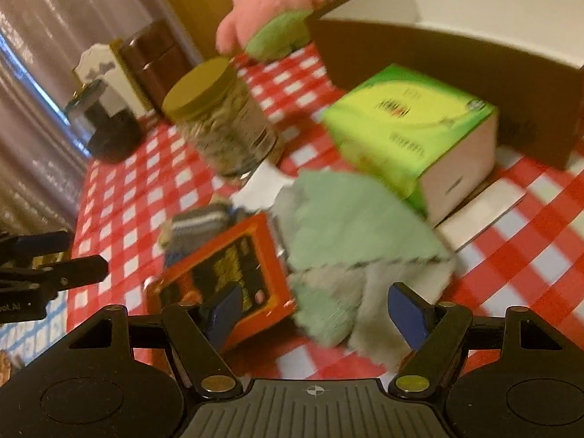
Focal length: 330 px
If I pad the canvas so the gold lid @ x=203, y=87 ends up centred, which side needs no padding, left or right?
Right.
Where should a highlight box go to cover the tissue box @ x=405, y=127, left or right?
Right.
